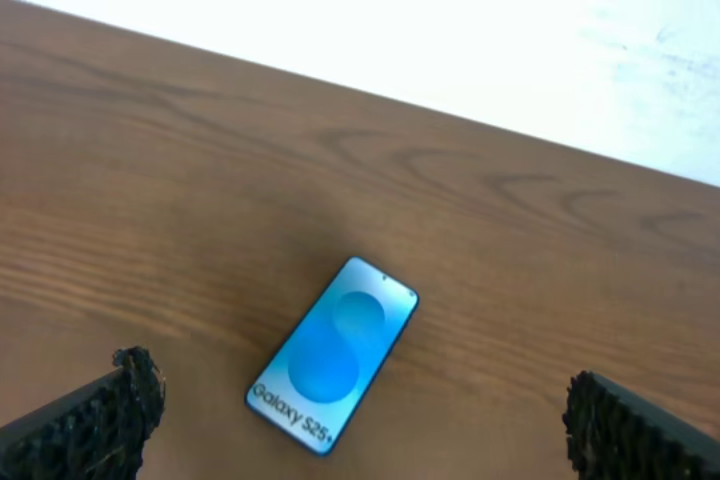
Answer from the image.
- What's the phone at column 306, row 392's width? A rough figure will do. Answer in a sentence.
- My estimate is 3 inches.
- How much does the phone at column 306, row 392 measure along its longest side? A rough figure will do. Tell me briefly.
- 6 inches end to end.
